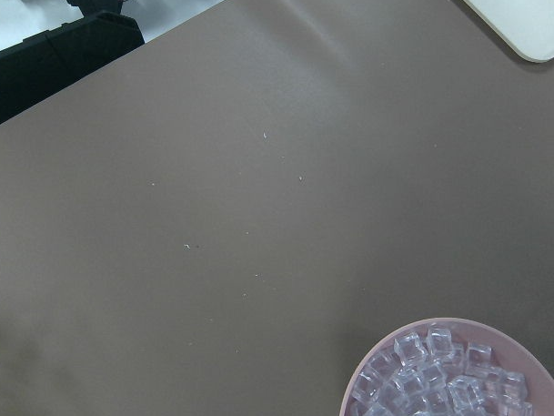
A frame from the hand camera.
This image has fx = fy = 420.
Compute the depth of pixel (9,338) in camera coordinates. (in cm) Format: JSON Answer: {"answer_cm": 44}
What distance is there between pixel (69,272) and pixel (127,278) in cm? Format: JSON Answer: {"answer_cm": 6}
Looking at this photo, is pixel (65,380) or pixel (299,136) farther from where the picture was taken? Format: JSON Answer: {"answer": "pixel (299,136)"}
Need depth of pixel (127,278) from the camera. (in cm) Format: JSON Answer: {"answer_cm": 46}
distance pixel (331,282) and pixel (299,136)
(in cm) Format: JSON Answer: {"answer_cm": 18}
How far is pixel (69,272) from me, looking through this camera in cm? Format: JSON Answer: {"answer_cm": 46}
What's the camera depth reading for pixel (331,282) in cm? Format: JSON Answer: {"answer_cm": 47}
